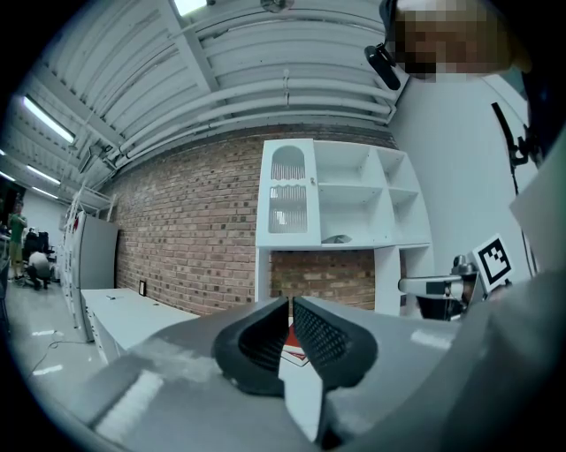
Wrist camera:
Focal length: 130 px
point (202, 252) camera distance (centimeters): 91
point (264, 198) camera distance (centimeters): 63
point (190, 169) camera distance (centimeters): 110
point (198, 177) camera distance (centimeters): 106
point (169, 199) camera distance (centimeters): 105
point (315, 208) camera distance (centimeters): 60
